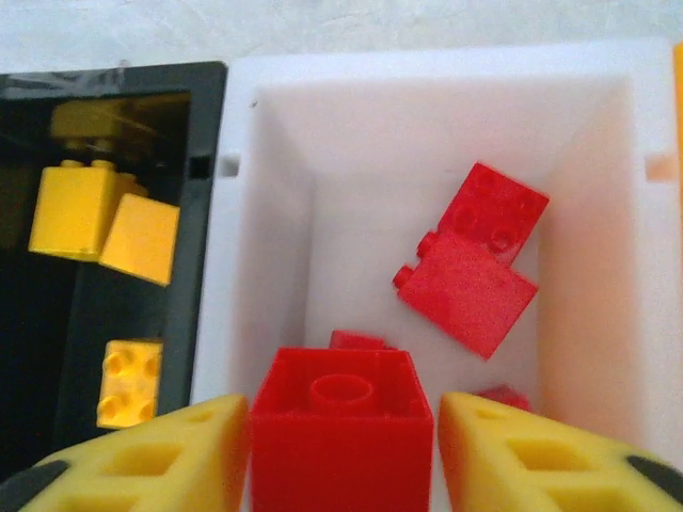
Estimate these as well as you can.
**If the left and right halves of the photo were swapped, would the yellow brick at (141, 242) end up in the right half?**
yes

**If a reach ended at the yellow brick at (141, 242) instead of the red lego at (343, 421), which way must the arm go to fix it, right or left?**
right

